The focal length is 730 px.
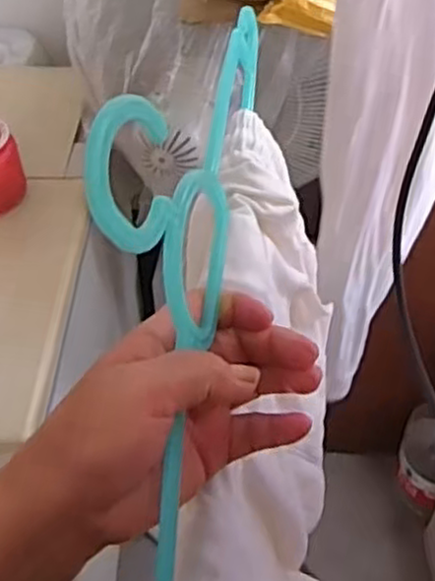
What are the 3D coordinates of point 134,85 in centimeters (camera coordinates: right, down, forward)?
(-10.0, -24.8, 86.1)

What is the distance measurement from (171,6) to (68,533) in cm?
65.6

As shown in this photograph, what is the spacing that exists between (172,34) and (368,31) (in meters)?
0.38

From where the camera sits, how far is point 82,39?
93.0 cm

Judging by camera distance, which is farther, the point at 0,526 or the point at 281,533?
the point at 281,533

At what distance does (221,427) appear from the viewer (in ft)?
1.14

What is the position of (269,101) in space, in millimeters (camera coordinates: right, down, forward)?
(66, -240, 904)

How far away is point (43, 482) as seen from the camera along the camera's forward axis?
30.6cm

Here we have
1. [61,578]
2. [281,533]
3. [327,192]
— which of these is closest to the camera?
[61,578]

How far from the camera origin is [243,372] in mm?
319

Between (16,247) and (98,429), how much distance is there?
2.676ft

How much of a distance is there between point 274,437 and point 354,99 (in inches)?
12.58

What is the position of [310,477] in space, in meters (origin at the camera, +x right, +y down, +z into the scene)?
(0.066, 0.130, 0.520)

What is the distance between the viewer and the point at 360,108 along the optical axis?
1.877 ft

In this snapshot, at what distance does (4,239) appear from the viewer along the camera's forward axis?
1050mm

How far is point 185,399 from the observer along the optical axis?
303 mm

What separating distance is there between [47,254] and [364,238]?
0.54 meters

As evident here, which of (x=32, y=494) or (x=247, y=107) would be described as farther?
(x=247, y=107)

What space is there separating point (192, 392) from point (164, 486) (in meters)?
0.05

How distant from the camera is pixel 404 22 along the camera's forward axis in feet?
1.66

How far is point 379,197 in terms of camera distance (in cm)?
68.2

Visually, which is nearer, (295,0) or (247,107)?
(247,107)

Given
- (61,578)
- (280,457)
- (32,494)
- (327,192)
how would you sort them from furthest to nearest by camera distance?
(327,192) → (280,457) → (61,578) → (32,494)
